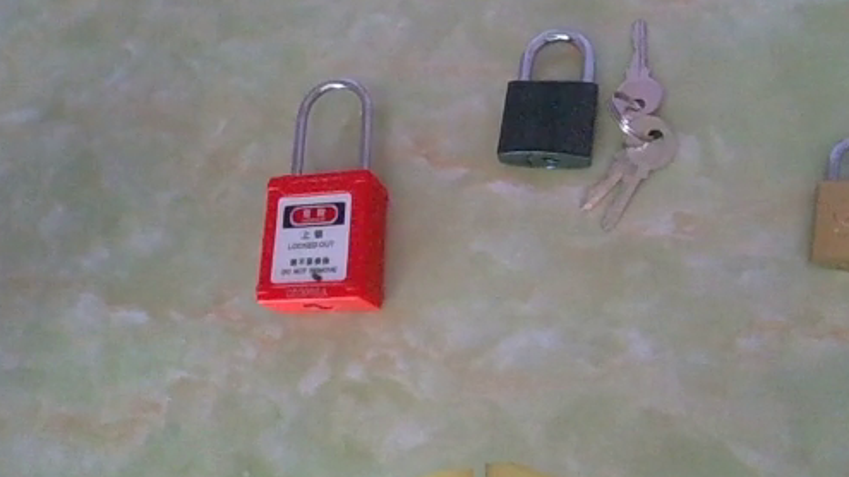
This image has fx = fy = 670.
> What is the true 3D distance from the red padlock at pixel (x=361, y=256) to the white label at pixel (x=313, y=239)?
Best guess: 2 cm.
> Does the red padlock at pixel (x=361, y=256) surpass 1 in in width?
yes
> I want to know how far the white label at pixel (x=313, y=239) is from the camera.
Looks like 22 cm.
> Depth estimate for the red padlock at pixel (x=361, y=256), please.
It's roughly 22 cm from the lens.
